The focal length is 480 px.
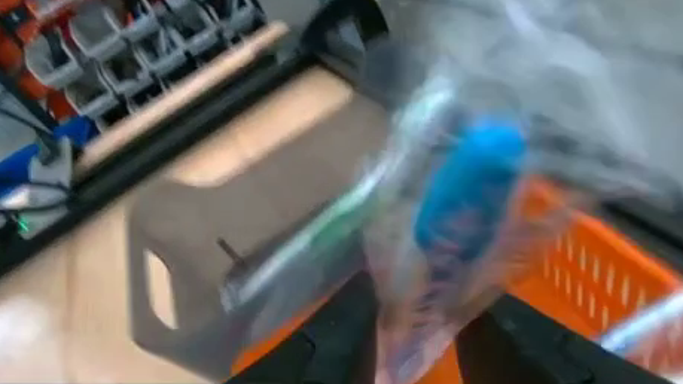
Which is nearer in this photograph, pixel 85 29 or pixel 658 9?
pixel 658 9

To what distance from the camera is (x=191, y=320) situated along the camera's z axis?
0.25 metres

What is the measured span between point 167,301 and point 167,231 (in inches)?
3.32

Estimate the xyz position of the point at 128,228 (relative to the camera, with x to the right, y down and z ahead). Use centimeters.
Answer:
(-11.6, 2.0, 26.7)

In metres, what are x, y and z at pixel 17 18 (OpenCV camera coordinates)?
(-1.204, -0.643, 1.855)

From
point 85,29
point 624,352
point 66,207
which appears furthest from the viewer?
point 85,29

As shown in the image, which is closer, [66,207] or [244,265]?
[244,265]

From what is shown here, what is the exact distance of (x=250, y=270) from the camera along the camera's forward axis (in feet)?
1.02

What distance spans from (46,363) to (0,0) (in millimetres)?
1972

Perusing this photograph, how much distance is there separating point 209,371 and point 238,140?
28.7cm

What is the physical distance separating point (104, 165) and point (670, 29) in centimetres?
182.6

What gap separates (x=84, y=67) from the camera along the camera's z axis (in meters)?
1.87

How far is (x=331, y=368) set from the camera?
0.204ft

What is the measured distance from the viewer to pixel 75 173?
0.53m

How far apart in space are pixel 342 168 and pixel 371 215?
0.358 feet

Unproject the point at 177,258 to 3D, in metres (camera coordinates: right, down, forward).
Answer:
(-0.096, 0.039, 0.288)

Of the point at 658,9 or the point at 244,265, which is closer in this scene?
the point at 244,265

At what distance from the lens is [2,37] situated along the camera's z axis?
1968mm

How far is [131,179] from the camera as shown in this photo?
1.578ft

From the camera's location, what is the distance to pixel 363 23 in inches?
19.78

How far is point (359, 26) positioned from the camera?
0.50 metres

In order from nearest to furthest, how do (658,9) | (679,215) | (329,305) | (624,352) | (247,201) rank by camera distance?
1. (329,305)
2. (624,352)
3. (679,215)
4. (247,201)
5. (658,9)

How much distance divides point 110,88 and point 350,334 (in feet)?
6.82
